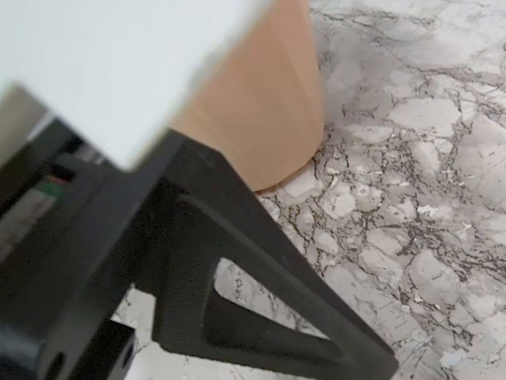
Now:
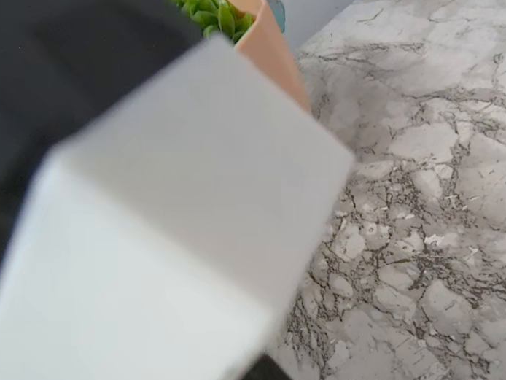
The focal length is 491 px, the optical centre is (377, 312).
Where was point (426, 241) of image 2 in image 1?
[418, 210]
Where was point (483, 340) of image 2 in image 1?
[468, 313]
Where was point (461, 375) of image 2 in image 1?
[442, 344]
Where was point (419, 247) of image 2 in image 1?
[411, 215]
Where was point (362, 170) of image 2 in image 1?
[359, 132]
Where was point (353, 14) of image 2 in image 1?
out of view
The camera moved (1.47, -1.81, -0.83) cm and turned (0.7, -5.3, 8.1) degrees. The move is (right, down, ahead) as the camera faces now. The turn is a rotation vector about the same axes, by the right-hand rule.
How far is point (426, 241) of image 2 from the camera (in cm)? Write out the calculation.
In image 1: (418, 210)
Lens distortion: small, but non-square pixels can throw off triangulation
Estimated depth ≈ 31.1 cm
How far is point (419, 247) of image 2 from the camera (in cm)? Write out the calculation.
In image 1: (411, 215)
Lens distortion: small, but non-square pixels can throw off triangulation
Estimated depth ≈ 31.0 cm
